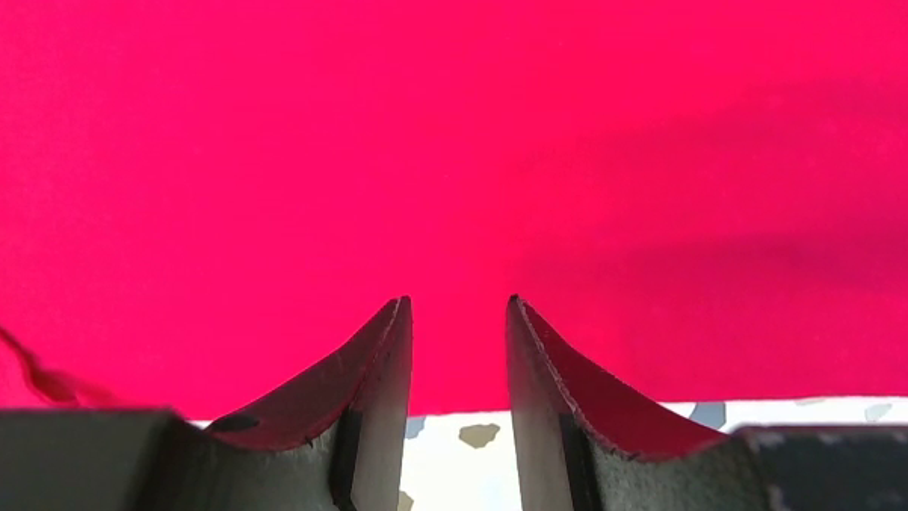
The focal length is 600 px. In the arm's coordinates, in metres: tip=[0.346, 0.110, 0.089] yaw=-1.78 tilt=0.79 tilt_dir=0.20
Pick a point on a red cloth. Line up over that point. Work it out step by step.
Red cloth: pixel (274, 103)
Going straight down, the gripper lands at: (535, 259)
Offset right in the picture: about -0.111 m
Offset up in the picture: about 0.058 m
Picture right, in the arm's axes = (cos(yaw), sin(yaw)) = (cos(-1.78), sin(-1.78)) = (-0.208, -0.978)
Picture up, in the arm's axes = (-sin(yaw), cos(yaw)) = (0.978, -0.208)
Move = offset right * picture right + offset up * picture up = -0.111 * (-0.208, -0.978) + 0.058 * (0.978, -0.208) = (0.080, 0.096) m
Target = tip + move = (0.346, 0.110) + (0.080, 0.096) = (0.426, 0.206) m
Length of the move = sqrt(0.080^2 + 0.096^2) = 0.125 m
Lined up before the move (within 0.02 m)? 0.125 >= 0.02, so no
